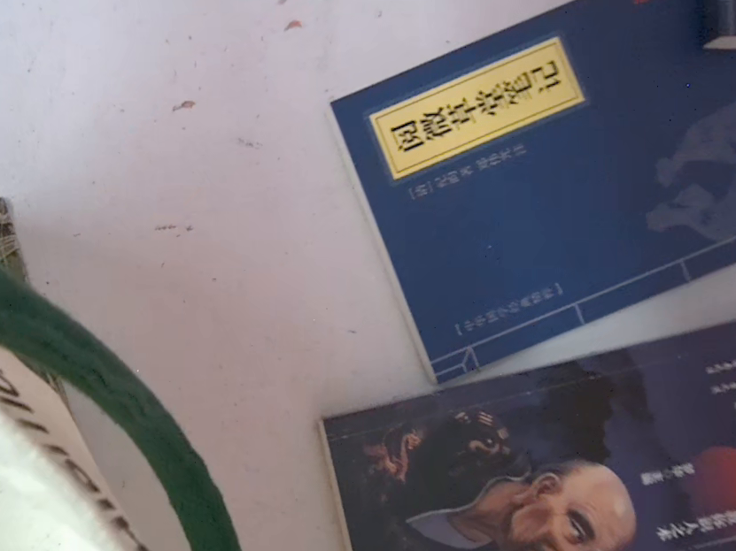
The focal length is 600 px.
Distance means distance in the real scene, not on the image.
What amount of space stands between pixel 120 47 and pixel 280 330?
0.497 feet

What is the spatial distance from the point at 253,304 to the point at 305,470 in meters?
0.08

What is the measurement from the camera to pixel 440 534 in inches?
10.98

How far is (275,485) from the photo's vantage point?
26.8 cm

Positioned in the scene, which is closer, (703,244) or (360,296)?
(360,296)

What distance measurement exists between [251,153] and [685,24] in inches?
8.33

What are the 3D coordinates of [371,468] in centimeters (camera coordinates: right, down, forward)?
(-0.1, 8.2, 27.6)

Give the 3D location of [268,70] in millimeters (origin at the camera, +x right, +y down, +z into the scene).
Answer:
(-50, -93, 294)

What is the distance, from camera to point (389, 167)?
30.0 centimetres

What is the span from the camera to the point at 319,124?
0.30 m

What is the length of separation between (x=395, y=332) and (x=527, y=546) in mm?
104

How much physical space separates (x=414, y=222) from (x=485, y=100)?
65mm

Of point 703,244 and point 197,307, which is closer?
point 197,307

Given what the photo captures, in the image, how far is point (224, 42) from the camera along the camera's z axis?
290 mm

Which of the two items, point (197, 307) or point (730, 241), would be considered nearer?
point (197, 307)

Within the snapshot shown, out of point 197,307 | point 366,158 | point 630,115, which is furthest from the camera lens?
point 630,115

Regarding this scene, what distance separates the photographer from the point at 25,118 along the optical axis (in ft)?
0.86

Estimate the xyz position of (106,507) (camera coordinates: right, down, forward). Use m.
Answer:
(-0.034, 0.028, 0.071)

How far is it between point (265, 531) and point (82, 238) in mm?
154

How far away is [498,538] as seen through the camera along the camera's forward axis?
285 mm

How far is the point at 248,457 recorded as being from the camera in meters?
0.27

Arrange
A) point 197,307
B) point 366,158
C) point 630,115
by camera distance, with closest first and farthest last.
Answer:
point 197,307 < point 366,158 < point 630,115

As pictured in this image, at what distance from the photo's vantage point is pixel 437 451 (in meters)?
0.28
